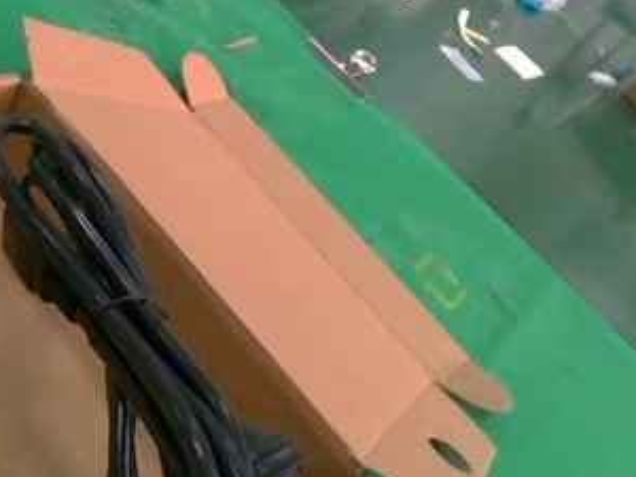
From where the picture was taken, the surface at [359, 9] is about 319.0 centimeters away.
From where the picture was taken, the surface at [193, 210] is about 41.7 centimeters away.
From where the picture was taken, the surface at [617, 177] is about 367.1 centimeters away.
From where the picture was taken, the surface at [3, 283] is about 36.0 centimeters away.
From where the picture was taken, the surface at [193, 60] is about 56.8 centimeters away.
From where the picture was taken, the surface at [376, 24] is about 319.0 centimeters away.
